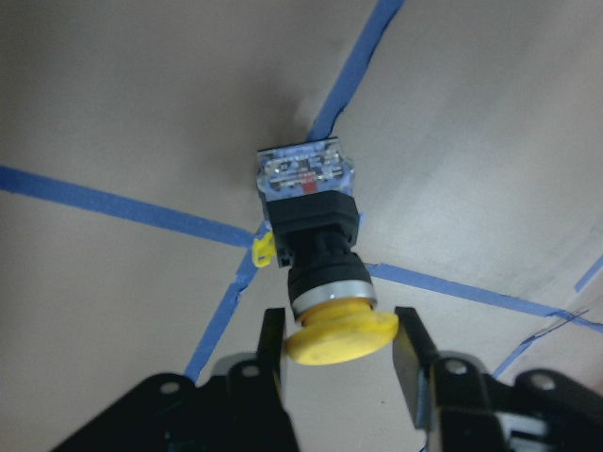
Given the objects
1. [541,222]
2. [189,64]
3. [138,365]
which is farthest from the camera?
[541,222]

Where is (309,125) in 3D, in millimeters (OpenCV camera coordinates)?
(2, -41, 174)

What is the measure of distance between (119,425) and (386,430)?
0.262 meters

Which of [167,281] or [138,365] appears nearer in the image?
[167,281]

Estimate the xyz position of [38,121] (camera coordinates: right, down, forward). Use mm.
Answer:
(-90, -36, 147)

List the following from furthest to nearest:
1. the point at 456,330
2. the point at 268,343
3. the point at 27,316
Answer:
the point at 456,330 → the point at 27,316 → the point at 268,343

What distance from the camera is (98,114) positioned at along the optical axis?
15.0cm

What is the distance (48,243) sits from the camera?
171mm

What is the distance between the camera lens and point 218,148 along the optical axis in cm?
16.7

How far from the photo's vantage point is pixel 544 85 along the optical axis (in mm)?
191

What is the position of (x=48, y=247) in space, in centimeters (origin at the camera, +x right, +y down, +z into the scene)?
(-10.1, 0.8, 17.2)

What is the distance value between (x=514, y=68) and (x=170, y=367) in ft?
0.701

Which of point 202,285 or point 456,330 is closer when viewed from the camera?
point 202,285

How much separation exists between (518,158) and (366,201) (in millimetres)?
78

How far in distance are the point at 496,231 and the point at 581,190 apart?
0.051 metres

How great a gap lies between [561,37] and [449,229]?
0.315 ft

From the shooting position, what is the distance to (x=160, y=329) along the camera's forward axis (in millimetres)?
208

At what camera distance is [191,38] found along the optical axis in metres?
0.144

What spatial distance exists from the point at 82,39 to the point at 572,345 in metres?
0.353

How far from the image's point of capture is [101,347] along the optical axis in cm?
20.5

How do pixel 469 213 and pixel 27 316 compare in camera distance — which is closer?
pixel 27 316

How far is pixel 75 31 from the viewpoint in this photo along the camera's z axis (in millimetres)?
135

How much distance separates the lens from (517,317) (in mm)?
281
